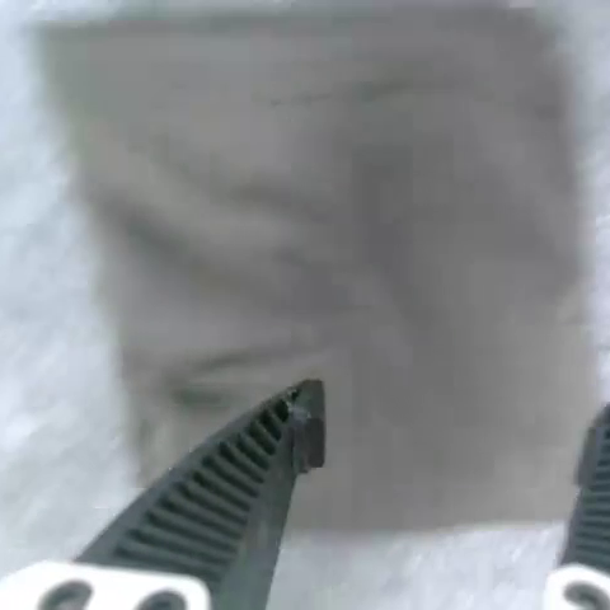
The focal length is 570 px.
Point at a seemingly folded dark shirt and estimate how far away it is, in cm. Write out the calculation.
Location: (327, 229)
Opposite edges: (102, 287), (583, 245)
Apparent size = √((583 − 102)² + (287 − 245)²) = 483 px
True size ≈ 16.2 cm
Distance from the camera = focal length × true size / apparent size = 570 × 16.2 / 483 = 19.1 cm
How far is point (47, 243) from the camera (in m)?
0.185
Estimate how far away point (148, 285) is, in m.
0.190
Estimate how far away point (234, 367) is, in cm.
19.7
